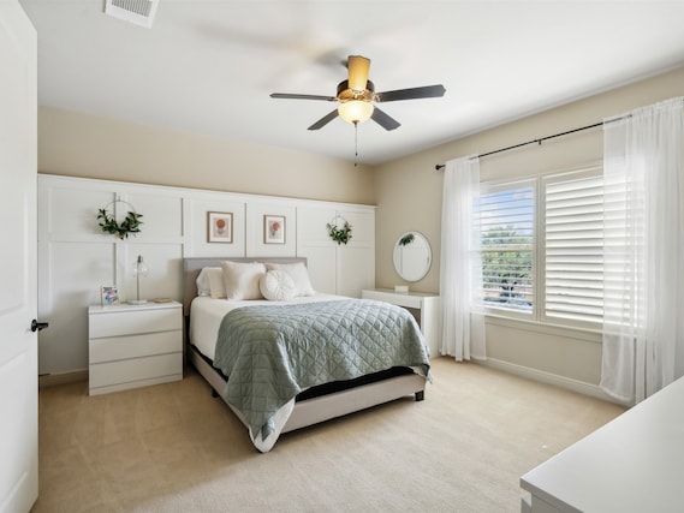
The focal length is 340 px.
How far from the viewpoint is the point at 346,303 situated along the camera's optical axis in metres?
3.11

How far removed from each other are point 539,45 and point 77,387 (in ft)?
15.7

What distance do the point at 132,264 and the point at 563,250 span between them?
4.36m

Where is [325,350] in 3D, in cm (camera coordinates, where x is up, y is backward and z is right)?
(-67, -244, -12)

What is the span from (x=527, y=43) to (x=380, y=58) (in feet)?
3.23

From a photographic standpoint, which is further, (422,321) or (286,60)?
(422,321)

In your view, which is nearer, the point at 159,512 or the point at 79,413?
the point at 159,512

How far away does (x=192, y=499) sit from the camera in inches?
68.4

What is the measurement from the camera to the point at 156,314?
3301 mm

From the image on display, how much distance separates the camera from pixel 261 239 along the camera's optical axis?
4480 millimetres

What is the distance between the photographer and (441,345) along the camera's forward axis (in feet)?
14.2

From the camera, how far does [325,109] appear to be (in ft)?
11.3

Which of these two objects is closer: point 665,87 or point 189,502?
point 189,502

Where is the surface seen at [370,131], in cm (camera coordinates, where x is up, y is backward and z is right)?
(147, -408, 33)

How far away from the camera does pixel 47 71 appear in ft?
8.57

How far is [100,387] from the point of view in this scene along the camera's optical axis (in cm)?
301

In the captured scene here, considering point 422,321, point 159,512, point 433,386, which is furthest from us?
point 422,321

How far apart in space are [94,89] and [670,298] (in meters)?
4.95

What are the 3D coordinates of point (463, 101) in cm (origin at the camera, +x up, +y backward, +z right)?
(146, -330, 113)

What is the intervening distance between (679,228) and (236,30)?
342 cm

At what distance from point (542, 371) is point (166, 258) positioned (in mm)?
4149

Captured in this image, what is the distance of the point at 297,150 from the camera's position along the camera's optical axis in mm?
4795

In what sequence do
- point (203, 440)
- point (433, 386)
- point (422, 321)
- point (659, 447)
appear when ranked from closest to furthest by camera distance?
point (659, 447) → point (203, 440) → point (433, 386) → point (422, 321)
